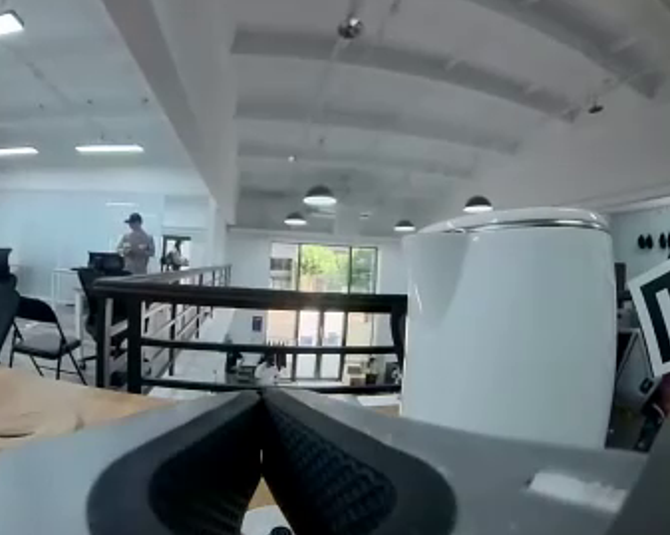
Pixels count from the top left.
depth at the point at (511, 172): 19 feet
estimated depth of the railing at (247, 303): 4 feet
